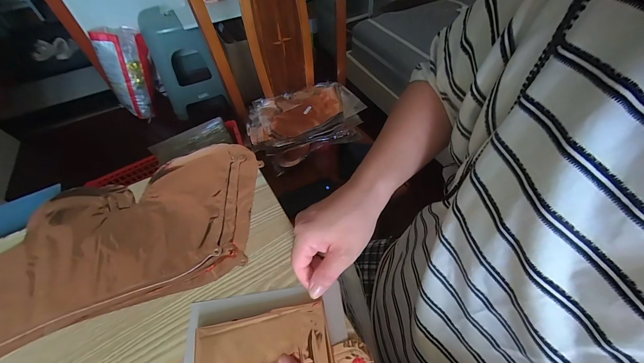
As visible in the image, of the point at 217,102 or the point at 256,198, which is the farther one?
the point at 217,102

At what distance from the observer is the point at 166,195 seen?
0.394m

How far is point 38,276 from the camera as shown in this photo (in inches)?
13.30

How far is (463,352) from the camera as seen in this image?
26.7 centimetres

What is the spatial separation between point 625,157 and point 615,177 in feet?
0.037

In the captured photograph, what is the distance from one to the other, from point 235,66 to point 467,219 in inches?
60.16

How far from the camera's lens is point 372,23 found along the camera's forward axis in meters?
1.511

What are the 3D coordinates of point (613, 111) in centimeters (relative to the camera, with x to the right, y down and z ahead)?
(15.2, -3.6, 14.1)

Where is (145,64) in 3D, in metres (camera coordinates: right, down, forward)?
(-1.199, -0.794, 1.839)

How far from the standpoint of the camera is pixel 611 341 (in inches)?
5.95

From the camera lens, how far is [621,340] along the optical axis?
0.482ft

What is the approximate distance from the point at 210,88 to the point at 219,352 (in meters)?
1.809

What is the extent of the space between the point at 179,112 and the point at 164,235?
1733 millimetres

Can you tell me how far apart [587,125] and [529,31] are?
78 millimetres

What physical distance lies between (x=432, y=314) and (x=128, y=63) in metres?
2.097

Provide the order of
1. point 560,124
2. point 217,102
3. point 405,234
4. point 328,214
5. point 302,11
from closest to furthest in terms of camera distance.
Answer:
point 560,124, point 328,214, point 405,234, point 302,11, point 217,102

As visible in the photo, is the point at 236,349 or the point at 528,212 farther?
the point at 236,349

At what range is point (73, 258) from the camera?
0.349m

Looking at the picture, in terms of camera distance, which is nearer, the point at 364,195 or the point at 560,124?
the point at 560,124

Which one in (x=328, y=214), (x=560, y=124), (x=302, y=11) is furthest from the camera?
(x=302, y=11)

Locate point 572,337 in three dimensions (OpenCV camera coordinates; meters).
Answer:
(0.156, 0.097, 0.169)

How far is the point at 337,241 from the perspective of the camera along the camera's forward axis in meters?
0.257

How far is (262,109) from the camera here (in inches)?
34.87
